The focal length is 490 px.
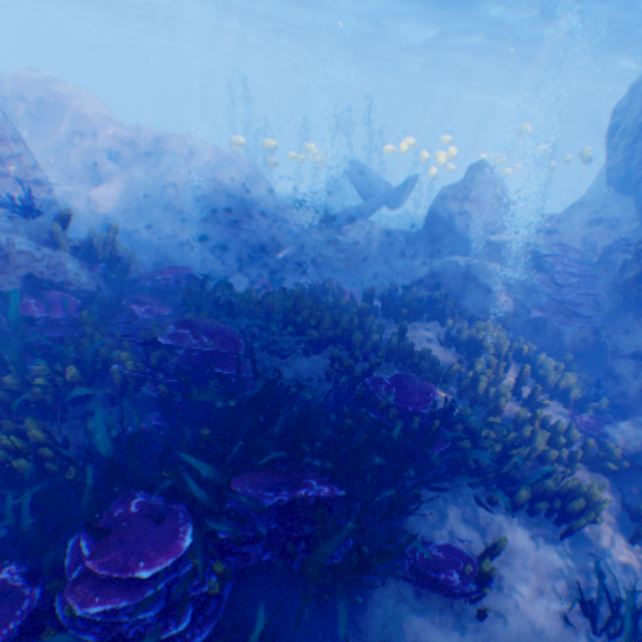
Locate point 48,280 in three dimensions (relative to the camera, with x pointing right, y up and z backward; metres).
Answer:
(-3.97, 0.53, -8.05)

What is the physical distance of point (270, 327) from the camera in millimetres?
8909

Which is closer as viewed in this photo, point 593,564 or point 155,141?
point 593,564

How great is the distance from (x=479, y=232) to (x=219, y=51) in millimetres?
60338

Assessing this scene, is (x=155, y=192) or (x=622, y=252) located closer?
(x=622, y=252)

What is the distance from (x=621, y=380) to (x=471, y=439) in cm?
497

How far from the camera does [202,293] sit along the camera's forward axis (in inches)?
382

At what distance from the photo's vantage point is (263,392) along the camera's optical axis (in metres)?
5.78

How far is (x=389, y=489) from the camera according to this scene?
516 cm

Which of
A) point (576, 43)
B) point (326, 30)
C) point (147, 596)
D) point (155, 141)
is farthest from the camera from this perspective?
point (326, 30)

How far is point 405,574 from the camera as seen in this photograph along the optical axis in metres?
5.23

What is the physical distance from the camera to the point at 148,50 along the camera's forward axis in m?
78.7

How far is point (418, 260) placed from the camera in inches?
657

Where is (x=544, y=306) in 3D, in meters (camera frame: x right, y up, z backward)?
(5.23, 0.32, -11.06)

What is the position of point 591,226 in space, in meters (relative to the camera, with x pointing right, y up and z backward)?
(8.43, 2.91, -14.78)

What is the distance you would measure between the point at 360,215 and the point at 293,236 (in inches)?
117

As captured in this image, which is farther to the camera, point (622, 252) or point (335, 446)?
point (622, 252)

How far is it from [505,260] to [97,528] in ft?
40.9

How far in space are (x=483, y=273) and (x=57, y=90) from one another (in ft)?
59.3

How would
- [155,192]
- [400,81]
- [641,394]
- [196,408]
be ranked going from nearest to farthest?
[196,408] < [641,394] < [155,192] < [400,81]

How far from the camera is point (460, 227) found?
53.5ft

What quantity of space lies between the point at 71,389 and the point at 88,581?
10.2 feet

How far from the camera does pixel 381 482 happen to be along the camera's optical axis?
231 inches
